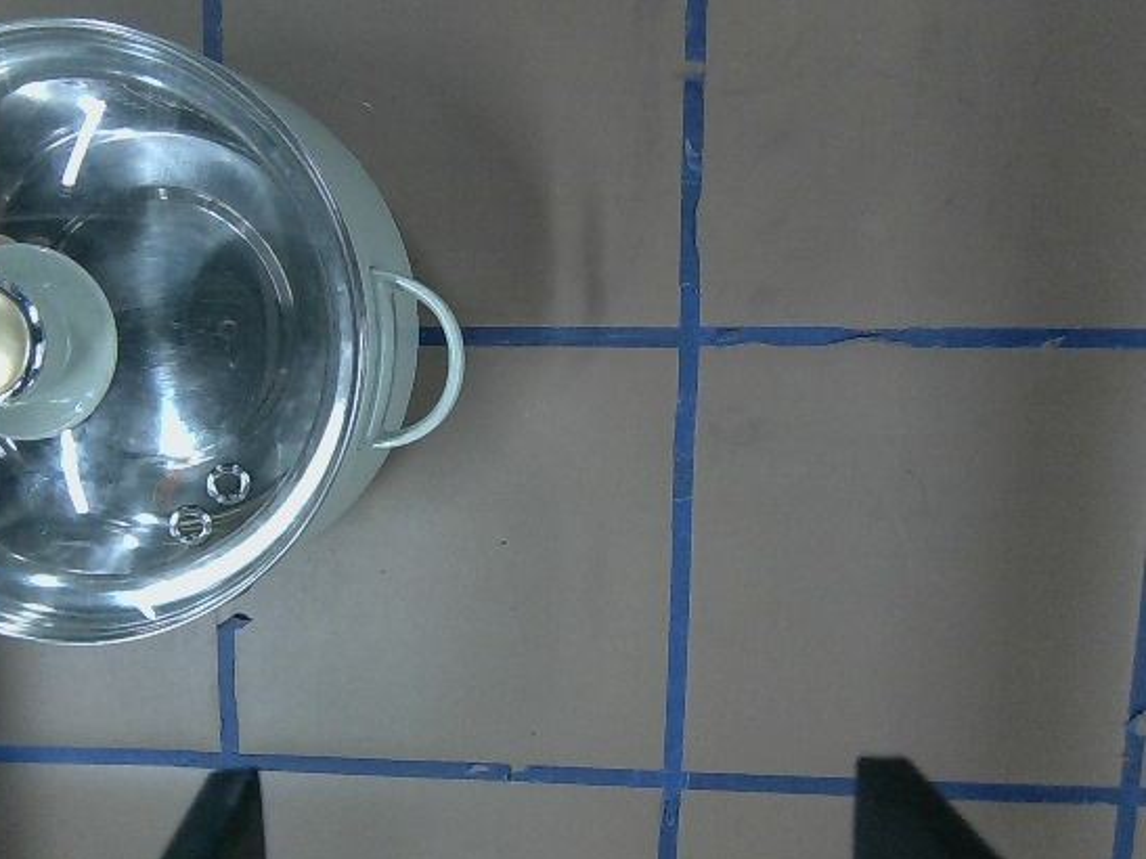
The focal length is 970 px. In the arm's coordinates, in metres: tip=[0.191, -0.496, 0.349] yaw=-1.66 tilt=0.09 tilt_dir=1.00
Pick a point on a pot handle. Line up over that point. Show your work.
Pot handle: at (407, 285)
Spot straight below the gripper: (561, 497)
Offset right in the image ≈ -0.058 m
Offset up in the image ≈ 0.101 m
Image right, in the arm's axes = (cos(yaw), sin(yaw)) = (cos(-1.66), sin(-1.66)) = (-0.089, -0.996)
Image up, in the arm's axes = (-sin(yaw), cos(yaw)) = (0.996, -0.089)
Move = offset right × image right + offset up × image up = -0.058 × (-0.089, -0.996) + 0.101 × (0.996, -0.089) = (0.106, 0.049) m
Goal = tip + move = (0.191, -0.496) + (0.106, 0.049) = (0.297, -0.447) m
Length of the move = √(0.106² + 0.049²) = 0.117 m
Lined up before the move (within 0.02 m)? 0.117 ≥ 0.02, so no
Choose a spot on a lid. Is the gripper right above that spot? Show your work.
Lid: at (86, 338)
Spot straight below the gripper: (561, 497)
Offset right in the image ≈ -0.165 m
Offset up in the image ≈ 0.082 m
Image right, in the arm's axes = (cos(yaw), sin(yaw)) = (cos(-1.66), sin(-1.66)) = (-0.089, -0.996)
Image up, in the arm's axes = (-sin(yaw), cos(yaw)) = (0.996, -0.089)
Move = offset right × image right + offset up × image up = -0.165 × (-0.089, -0.996) + 0.082 × (0.996, -0.089) = (0.096, 0.157) m
Goal = tip + move = (0.191, -0.496) + (0.096, 0.157) = (0.287, -0.339) m
Length of the move = √(0.096² + 0.157²) = 0.184 m
Lined up (within 0.02 m)? 0.184 ≥ 0.02, so no
